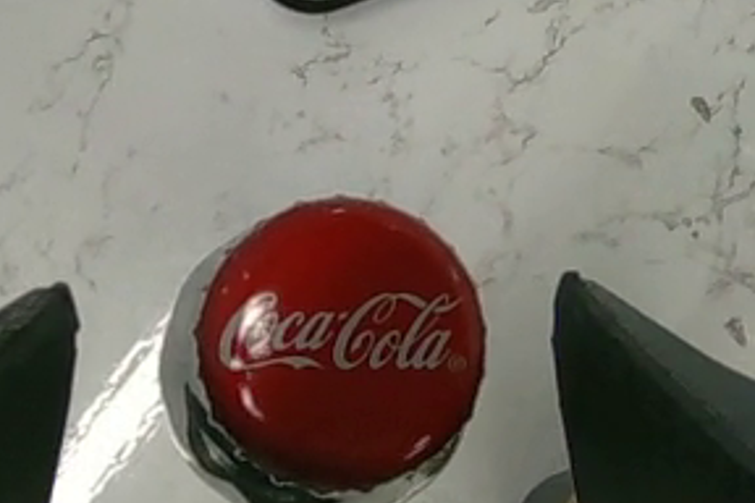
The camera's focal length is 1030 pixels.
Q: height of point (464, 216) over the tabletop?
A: 0 mm
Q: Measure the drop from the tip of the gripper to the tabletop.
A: 228 mm
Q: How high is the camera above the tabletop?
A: 378 mm
